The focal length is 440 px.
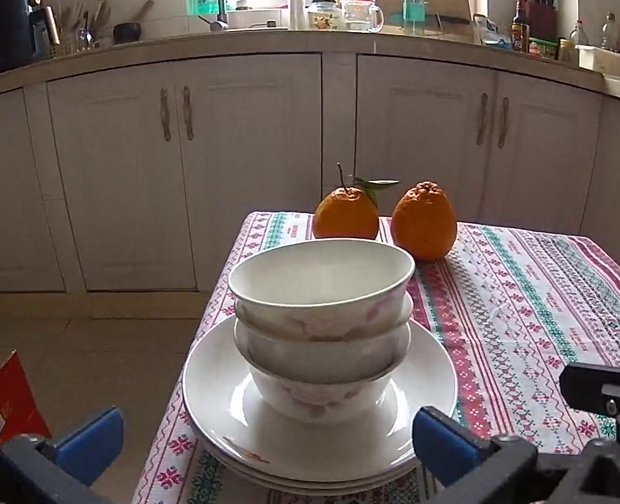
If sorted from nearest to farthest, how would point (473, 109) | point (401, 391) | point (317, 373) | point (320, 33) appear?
1. point (317, 373)
2. point (401, 391)
3. point (320, 33)
4. point (473, 109)

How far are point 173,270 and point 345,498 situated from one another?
1.131 m

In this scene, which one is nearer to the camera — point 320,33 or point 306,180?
point 320,33

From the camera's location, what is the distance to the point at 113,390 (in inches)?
42.20

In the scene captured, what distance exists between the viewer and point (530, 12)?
51.36 inches

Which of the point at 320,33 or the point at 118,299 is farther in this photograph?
the point at 118,299

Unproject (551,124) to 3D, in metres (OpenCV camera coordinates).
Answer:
(0.689, -0.379, 1.098)

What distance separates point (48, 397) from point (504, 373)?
1149mm

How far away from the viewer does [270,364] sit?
23.2 centimetres

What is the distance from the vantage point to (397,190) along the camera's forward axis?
1.192 m

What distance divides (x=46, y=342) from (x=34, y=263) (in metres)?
0.264

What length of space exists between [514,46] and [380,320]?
5.117ft

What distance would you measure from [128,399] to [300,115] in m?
0.859

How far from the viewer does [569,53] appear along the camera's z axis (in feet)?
3.938

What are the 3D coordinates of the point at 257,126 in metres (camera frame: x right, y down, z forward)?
(-0.129, -0.324, 1.106)

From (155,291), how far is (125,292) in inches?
3.89

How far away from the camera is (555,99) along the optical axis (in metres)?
1.064

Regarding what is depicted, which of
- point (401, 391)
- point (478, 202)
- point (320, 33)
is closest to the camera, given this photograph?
point (401, 391)

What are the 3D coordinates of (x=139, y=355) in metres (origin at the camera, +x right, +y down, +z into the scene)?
(-0.497, 0.296, 1.201)

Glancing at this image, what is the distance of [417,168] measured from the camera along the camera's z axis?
116.6 cm

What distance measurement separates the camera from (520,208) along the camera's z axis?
121.4 cm

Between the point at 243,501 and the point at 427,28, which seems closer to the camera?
the point at 243,501

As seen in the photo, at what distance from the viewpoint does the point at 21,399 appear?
646mm
